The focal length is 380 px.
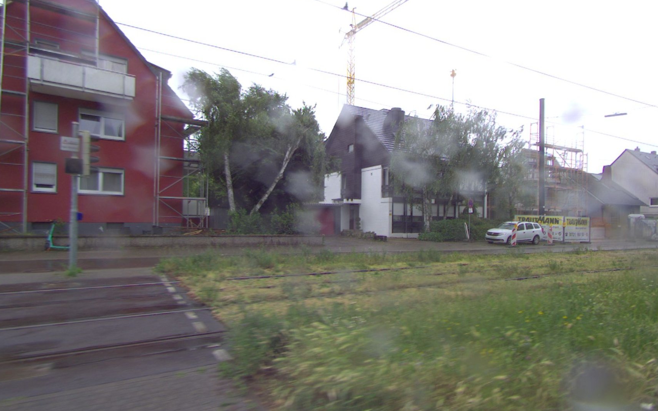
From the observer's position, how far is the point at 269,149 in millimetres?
20776

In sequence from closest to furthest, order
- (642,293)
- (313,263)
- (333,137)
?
(642,293) → (313,263) → (333,137)

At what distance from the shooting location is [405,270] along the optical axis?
1058 centimetres

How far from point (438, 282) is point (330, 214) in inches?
887

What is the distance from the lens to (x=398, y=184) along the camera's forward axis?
90.6ft

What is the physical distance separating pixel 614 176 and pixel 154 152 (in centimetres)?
6452

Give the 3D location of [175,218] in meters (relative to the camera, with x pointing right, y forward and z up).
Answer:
(-8.46, 21.00, -0.71)

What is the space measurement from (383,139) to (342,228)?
7.75 metres

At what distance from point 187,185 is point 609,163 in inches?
2467

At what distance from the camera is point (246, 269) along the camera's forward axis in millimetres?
10132

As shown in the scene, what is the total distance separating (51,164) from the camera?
1787 cm

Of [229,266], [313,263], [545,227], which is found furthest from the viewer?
[545,227]

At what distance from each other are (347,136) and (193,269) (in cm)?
2682

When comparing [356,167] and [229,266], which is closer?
[229,266]

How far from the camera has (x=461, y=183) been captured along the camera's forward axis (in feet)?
98.6

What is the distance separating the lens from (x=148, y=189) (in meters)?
20.2

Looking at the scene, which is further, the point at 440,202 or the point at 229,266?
the point at 440,202

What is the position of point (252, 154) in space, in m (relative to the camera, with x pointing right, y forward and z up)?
(-4.96, 24.87, 3.21)

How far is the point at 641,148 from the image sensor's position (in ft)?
194

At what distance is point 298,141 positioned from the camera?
21747 millimetres

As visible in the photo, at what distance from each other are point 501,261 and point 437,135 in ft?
42.1

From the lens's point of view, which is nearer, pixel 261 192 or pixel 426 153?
pixel 261 192

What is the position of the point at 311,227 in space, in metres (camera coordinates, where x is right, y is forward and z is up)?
(-1.04, 22.12, -1.24)
